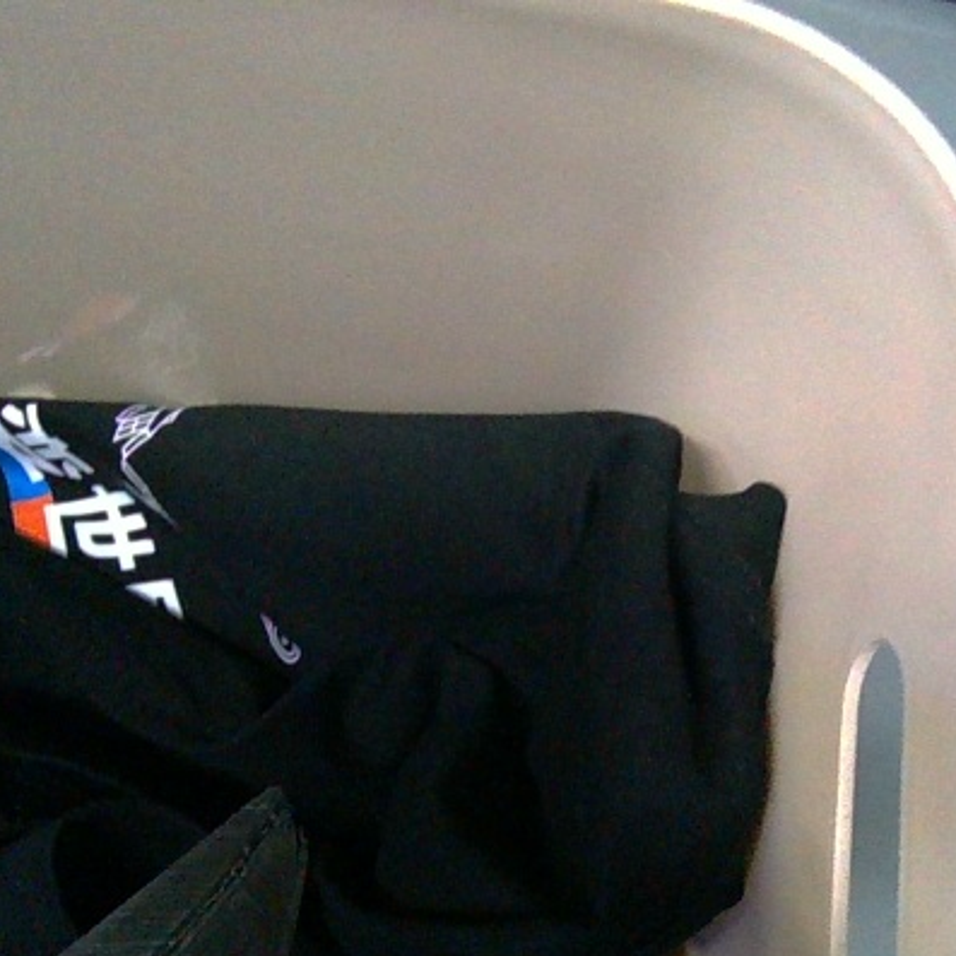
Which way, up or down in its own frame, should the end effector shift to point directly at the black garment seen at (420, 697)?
Down
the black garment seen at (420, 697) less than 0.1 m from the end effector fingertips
No
